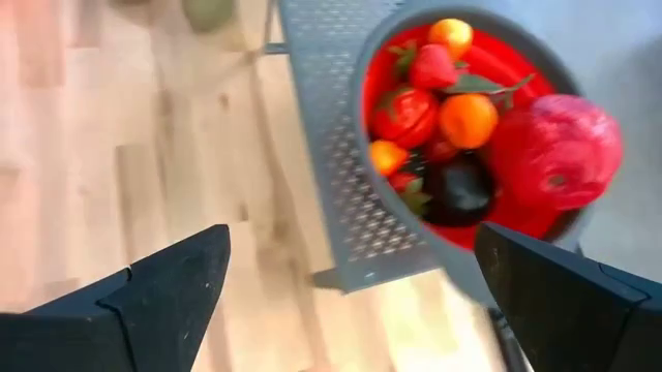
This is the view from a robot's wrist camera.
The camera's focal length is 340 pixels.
Tell me how far into the scene the spot at <593, 190> sits, measured from the camera. Answer in inches.
Answer:
roughly 8.2 in
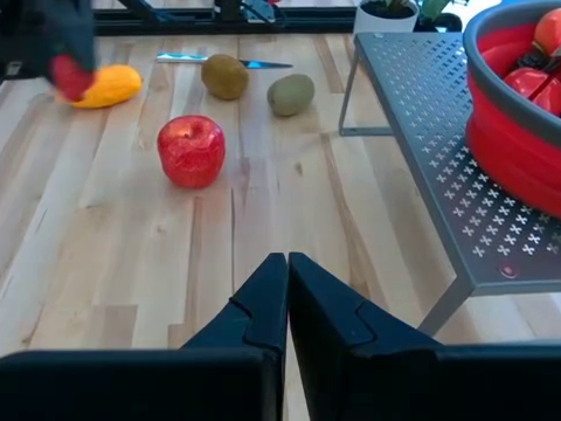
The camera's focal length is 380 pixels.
Tell me how far into the scene the spot at <544, 325> sits, measured from the camera. Answer in inches.
Answer:
roughly 14.1 in
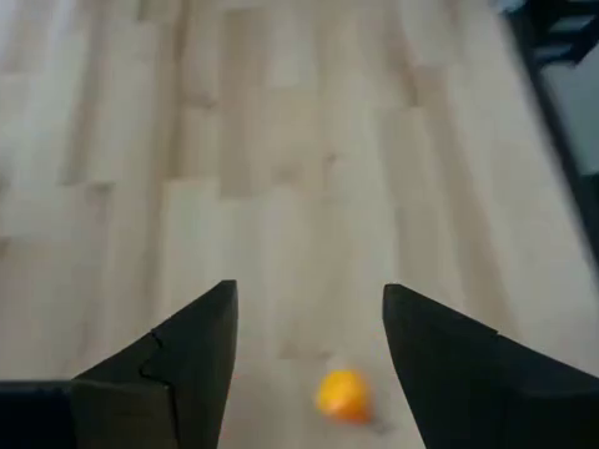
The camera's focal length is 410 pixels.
Tell me how far into the scene the spot at <30, 44> sits, measured from the camera. Answer in inches.
Answer:
roughly 15.0 in
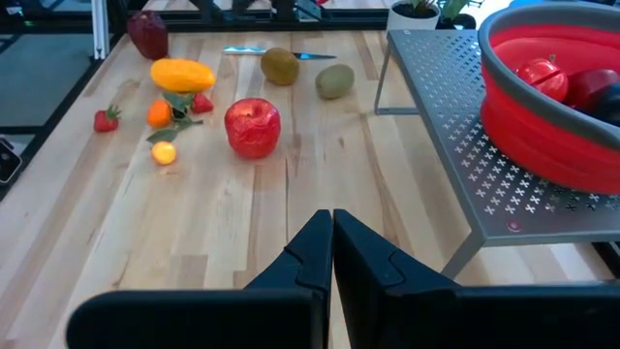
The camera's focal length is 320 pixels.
Tell me how far into the scene the spot at <157, 206> sits, measured from the camera. Answer in inches.
Answer:
roughly 15.5 in
